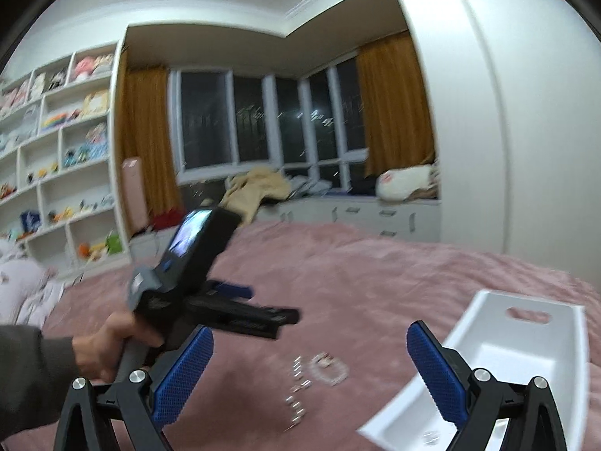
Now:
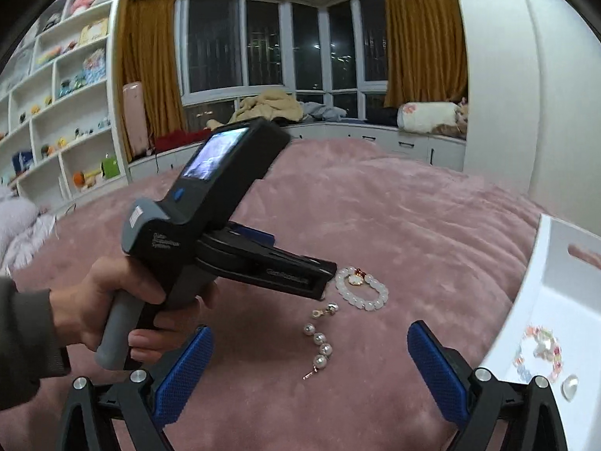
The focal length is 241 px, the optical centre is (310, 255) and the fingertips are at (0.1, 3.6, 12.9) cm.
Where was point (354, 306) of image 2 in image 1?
[321, 382]
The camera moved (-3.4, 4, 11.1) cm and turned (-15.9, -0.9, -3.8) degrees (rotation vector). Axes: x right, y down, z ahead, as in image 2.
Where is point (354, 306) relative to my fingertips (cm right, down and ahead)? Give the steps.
Same point in image 1: (321, 382)
Lens distortion: large, but it mostly cancels out here
Corrected for the turn = (321, 382) rotated by (15.9, 0.9, 3.8) degrees = (318, 306)
Parallax in x = 318 - 354 = -36 px
Pixels from centre = 318 - 310 = 8 px
Depth = (focal length · move right - pixels from centre · move ahead) / parallax = (241 · (-3.4) - 8 · 11.1) / (-36) = (-819.4 - 88.8) / (-36) = -908.2 / (-36) = 25.2 cm
Right of the camera ≈ 4.7 cm
Down from the camera ≈ 5.5 cm
From the fingertips = (right, down, depth) - fingertips = (4.7, 5.5, 25.2) - (0.1, 3.6, 12.9) = (4.6, 1.9, 12.3) cm
Would the fingertips close on that exact spot? no
